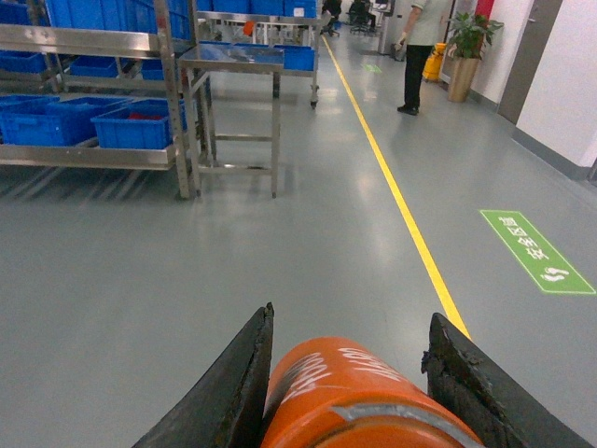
1. Range to the surface at (29, 43) in m?
1.64 metres.
2. Range to the surface at (429, 282) in m?
1.74 metres.
3. Range to the surface at (263, 361) in m?
0.08 metres.
